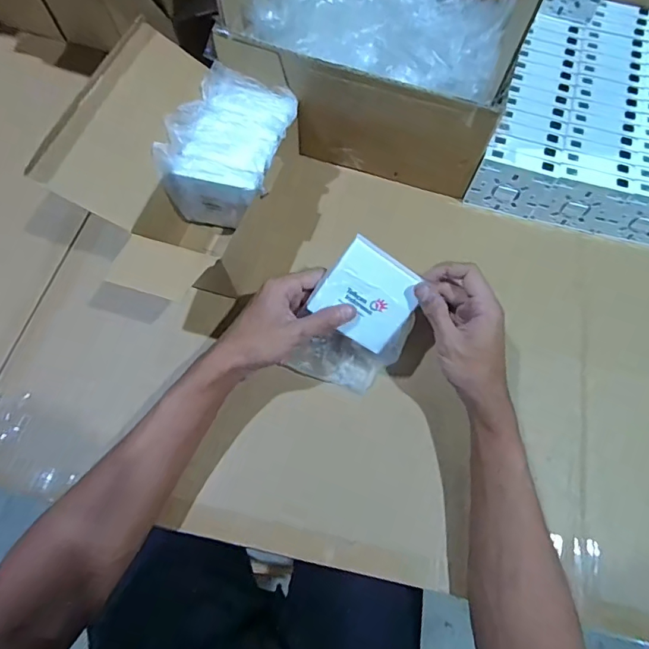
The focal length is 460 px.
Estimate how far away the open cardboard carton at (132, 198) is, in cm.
48.4
